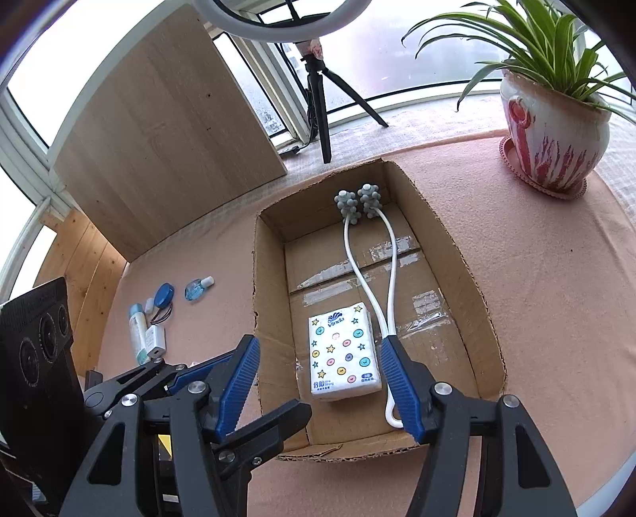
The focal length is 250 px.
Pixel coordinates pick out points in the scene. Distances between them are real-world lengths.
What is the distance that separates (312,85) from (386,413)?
1.436 feet

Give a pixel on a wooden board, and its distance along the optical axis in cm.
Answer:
(167, 131), 33.0 cm

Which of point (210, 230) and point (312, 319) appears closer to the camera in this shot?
point (312, 319)

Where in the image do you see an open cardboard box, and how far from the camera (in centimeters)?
(472, 286), 14.5 centimeters

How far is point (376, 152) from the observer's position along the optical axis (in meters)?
0.356

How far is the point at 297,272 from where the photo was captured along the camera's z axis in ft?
0.927

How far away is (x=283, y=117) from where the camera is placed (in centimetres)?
42.5

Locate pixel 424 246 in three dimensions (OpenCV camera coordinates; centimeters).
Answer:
(10.5, -2.9, 22.6)

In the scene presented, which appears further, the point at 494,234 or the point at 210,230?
the point at 210,230

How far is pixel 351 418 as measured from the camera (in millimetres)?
182

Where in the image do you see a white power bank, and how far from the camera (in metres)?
[155,339], 0.311 metres

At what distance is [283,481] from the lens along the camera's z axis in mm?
172

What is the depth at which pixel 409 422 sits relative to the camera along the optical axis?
69mm

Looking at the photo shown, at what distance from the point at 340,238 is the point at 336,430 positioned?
20.5 centimetres

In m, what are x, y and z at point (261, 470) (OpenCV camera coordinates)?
(-0.058, 0.196, 0.185)

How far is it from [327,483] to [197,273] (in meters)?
0.355

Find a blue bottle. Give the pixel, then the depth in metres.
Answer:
(197,288), 0.338 metres

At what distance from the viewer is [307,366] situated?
22.3 centimetres

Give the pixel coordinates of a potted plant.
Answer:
(552,131)

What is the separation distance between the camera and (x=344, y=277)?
256 mm

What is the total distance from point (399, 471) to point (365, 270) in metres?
0.197
